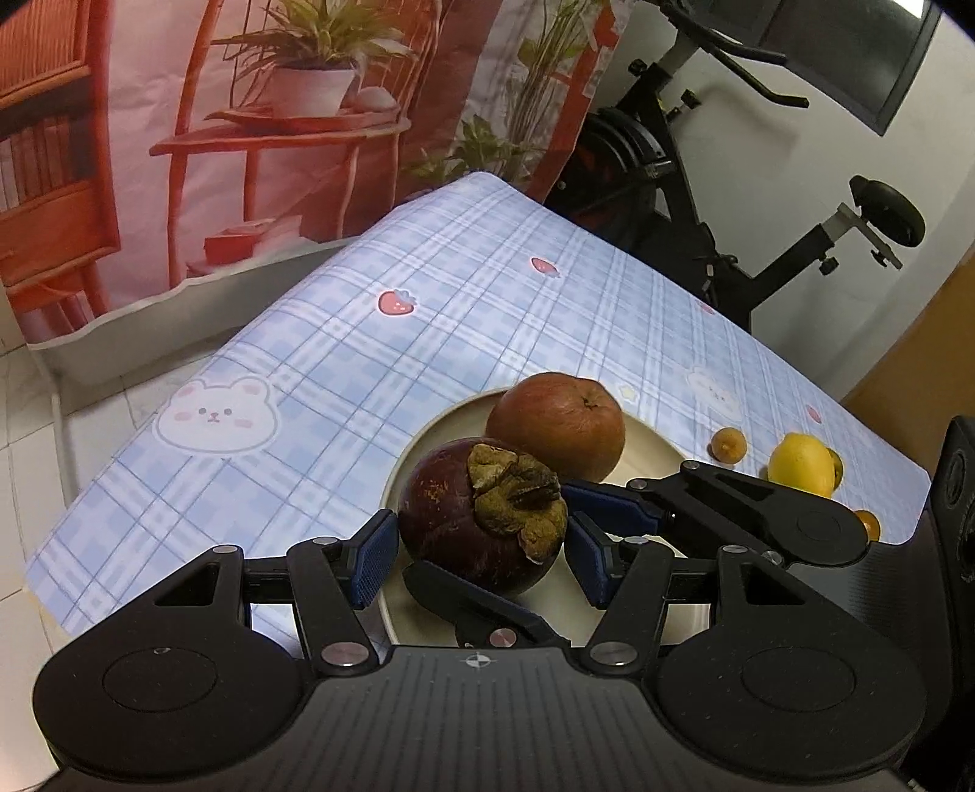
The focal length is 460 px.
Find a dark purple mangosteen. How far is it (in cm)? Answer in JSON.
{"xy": [481, 517], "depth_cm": 12.9}
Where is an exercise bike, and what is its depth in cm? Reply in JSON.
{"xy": [682, 190], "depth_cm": 96.2}
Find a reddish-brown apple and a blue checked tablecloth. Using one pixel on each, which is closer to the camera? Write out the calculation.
Reddish-brown apple: at (557, 426), depth ≈ 18.8 cm
Blue checked tablecloth: at (365, 364), depth ≈ 25.0 cm
Depths: 18.8 < 25.0
Answer: reddish-brown apple
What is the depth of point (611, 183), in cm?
106.1
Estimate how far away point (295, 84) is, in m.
0.503
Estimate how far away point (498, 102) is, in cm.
77.7
